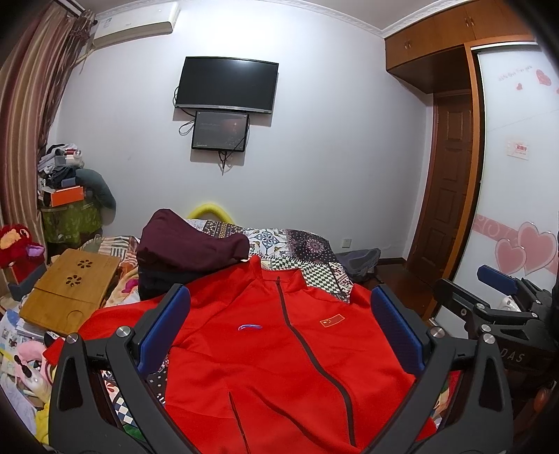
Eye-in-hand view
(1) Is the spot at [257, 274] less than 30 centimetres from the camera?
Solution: No.
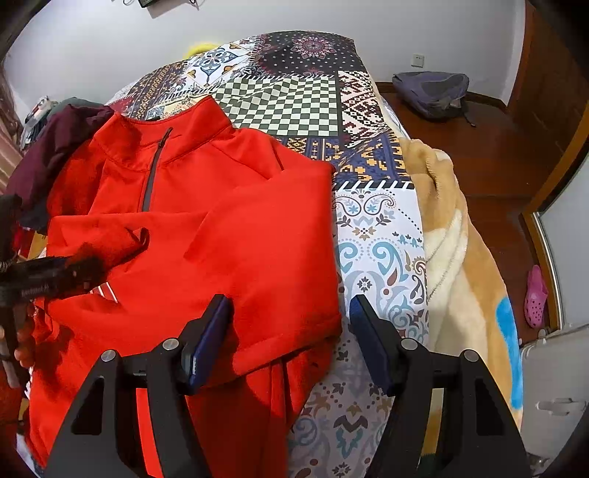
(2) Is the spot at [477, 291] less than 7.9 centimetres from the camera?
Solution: No.
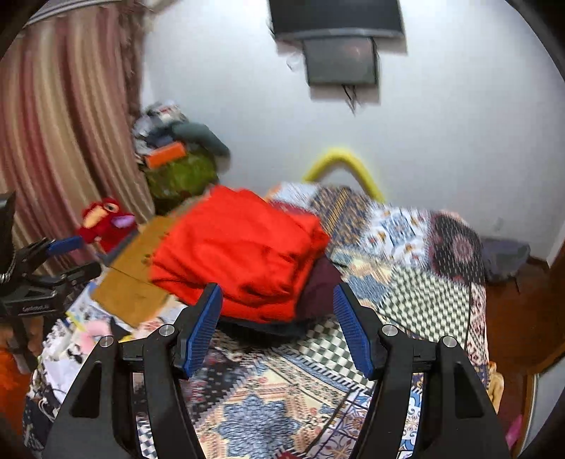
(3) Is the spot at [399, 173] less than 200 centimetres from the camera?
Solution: Yes.
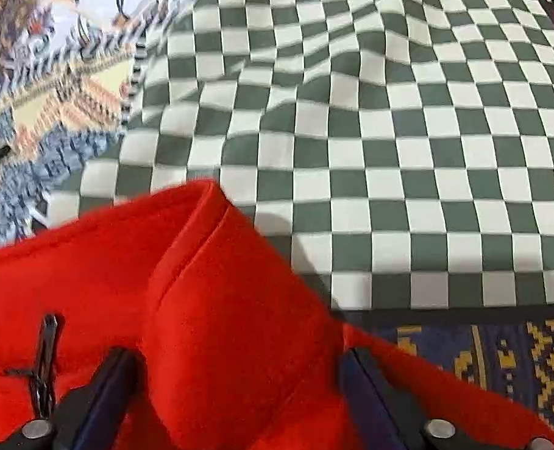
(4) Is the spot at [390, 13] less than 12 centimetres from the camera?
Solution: No.
